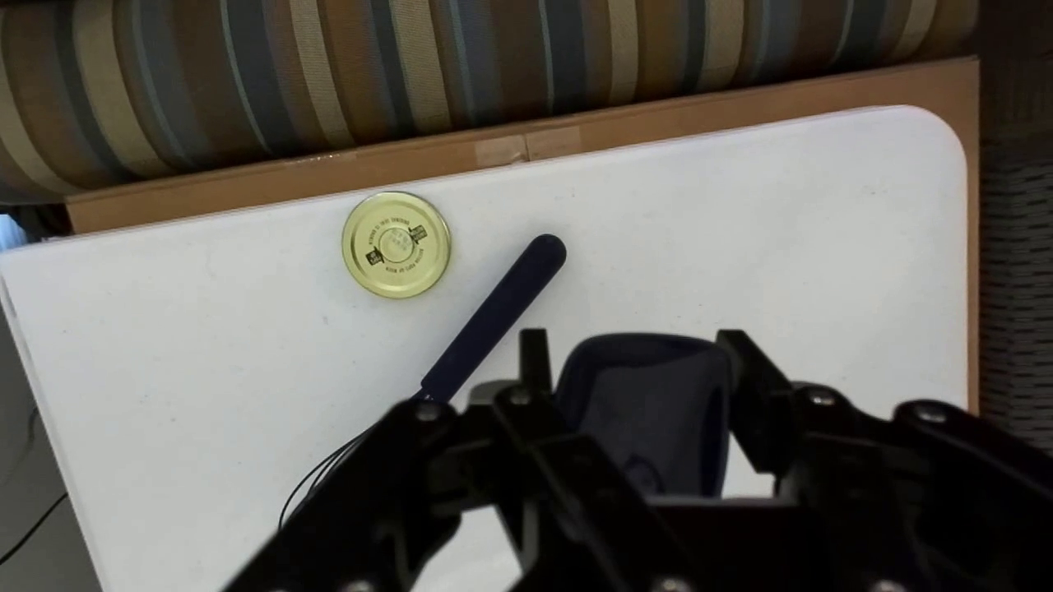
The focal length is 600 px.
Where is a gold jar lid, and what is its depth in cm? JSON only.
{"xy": [396, 233], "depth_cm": 37.3}
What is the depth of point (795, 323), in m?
0.401
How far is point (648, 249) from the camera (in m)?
0.388
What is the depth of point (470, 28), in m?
0.407
